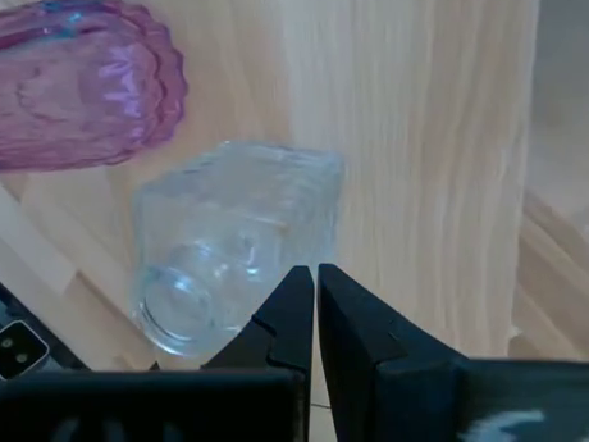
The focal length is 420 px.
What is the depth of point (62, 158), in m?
0.156
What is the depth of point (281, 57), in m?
0.167
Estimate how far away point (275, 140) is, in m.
0.182
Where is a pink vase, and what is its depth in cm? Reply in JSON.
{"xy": [39, 89], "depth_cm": 13.7}
